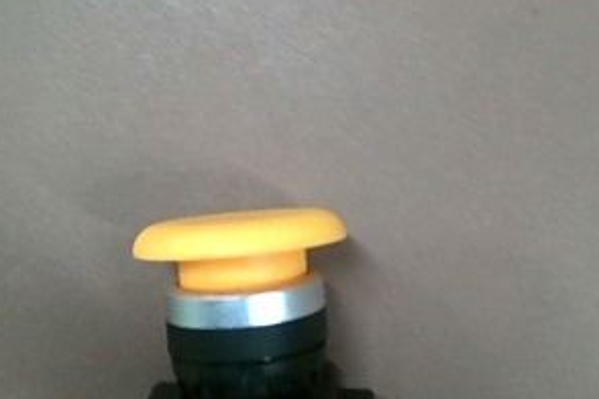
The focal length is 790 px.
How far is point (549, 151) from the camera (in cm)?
16.5
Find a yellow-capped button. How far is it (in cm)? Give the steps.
Position in the image: (229, 251)
Edges: (158, 260), (331, 243)
Apparent size = √((331 − 158)² + (260 − 243)²) = 174 px
True size ≈ 3.2 cm
Depth = focal length × true size ÷ apparent size = 790 × 3.2 ÷ 174 = 14.5 cm
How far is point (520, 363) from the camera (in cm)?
16.3
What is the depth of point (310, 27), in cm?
16.6
